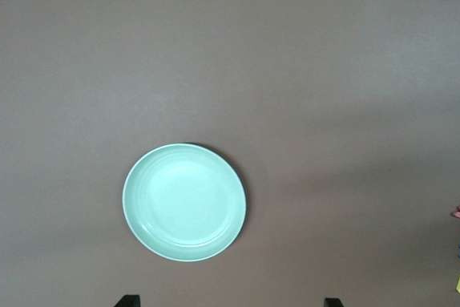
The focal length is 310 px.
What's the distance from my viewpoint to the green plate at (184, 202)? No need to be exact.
Close to 52 centimeters.
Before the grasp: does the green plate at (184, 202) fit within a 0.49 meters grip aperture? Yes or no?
Yes.
